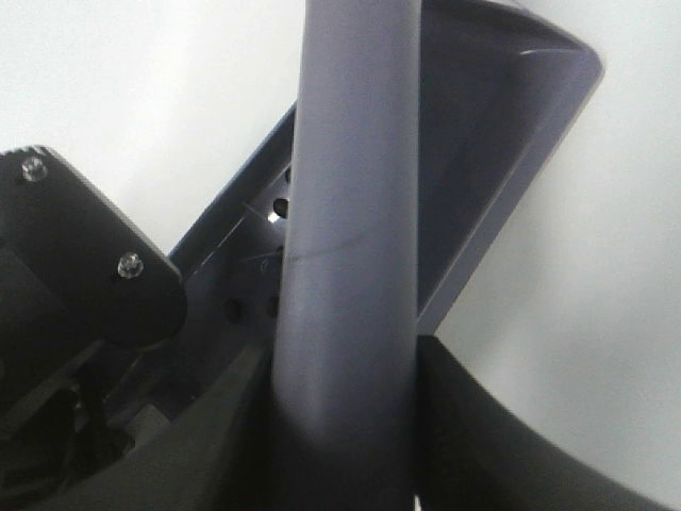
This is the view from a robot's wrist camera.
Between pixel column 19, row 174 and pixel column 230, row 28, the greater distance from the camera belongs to pixel column 230, row 28.
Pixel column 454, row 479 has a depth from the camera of 86mm.
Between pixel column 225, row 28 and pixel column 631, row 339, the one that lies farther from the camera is pixel column 225, row 28.
